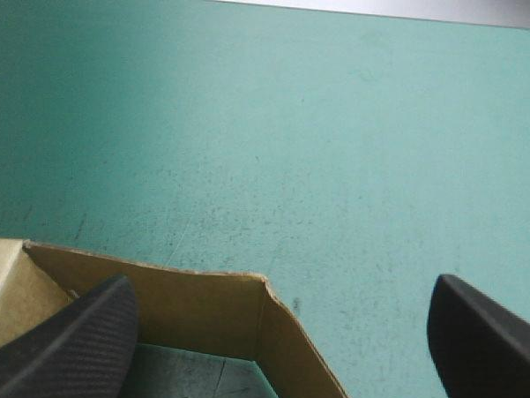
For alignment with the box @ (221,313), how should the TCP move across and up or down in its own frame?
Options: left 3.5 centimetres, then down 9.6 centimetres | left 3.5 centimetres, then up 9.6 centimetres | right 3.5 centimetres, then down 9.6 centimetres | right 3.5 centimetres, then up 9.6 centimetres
left 3.5 centimetres, then down 9.6 centimetres
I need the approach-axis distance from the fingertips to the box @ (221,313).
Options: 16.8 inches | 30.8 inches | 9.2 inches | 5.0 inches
5.0 inches
